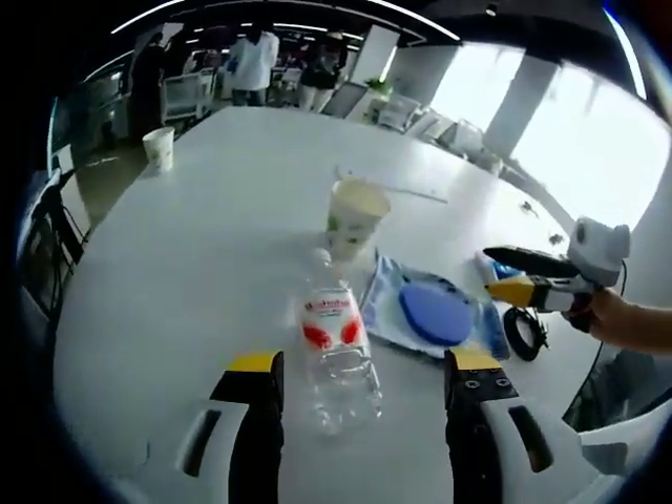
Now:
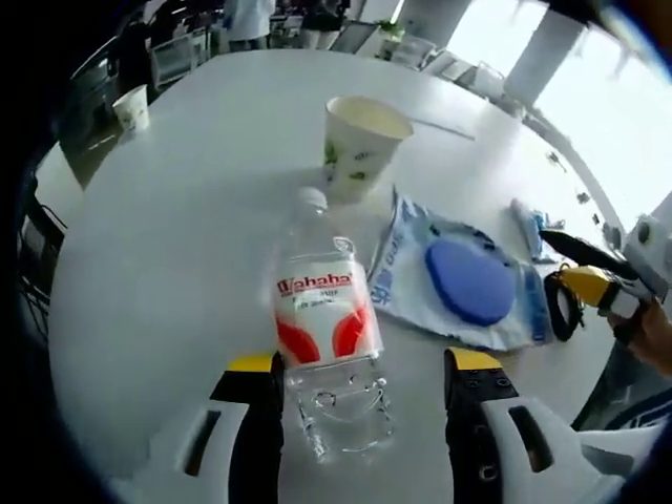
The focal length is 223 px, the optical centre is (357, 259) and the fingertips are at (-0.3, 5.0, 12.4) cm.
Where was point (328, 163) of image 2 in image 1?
[329, 230]
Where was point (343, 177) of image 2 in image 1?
[341, 241]
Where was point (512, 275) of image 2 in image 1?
[471, 309]
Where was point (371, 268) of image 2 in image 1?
[360, 303]
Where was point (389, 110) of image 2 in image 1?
[375, 191]
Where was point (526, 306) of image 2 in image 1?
[484, 331]
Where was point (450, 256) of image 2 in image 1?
[419, 296]
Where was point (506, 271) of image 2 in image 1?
[466, 307]
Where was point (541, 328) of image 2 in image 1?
[499, 348]
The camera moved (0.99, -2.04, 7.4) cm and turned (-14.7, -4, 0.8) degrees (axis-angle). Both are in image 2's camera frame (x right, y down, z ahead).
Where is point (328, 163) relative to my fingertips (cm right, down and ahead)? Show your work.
In image 1: (329, 230)
Lens distortion: too large to triangulate
Depth by eye ≈ 17.6 cm
Right of the camera ≈ -2.5 cm
Down from the camera ≈ -8.1 cm
From the fingertips = (right, down, depth) - fingertips = (-2.5, -8.1, 17.6) - (-0.3, 5.0, 12.4) = (-2.2, -13.1, 5.2) cm
If I closed now, would that point be between the fingertips? no
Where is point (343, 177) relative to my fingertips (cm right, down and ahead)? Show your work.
In image 1: (341, 241)
Lens distortion: small
Without the rotation = (341, 241) rotated by (14.7, 4, -0.8) degrees = (356, 181)
Parallax in x = 356 - 343 = 13 px
Pixels from centre = 356 - 357 = -1 px
Depth = (focal length × move right - pixels from centre × move ahead) / parallax = (223 × 0.99 - (-1) × 7.4) / 13 = (220.77 - (-7.4)) / 13 = 228.17 / 13 = 17.6 cm
Right of the camera ≈ -1.1 cm
Down from the camera ≈ -6.7 cm
From the fingertips = (right, down, depth) - fingertips = (-1.1, -6.7, 17.6) - (-0.3, 5.0, 12.4) = (-0.8, -11.7, 5.2) cm
If I closed now, would that point be between the fingertips? no
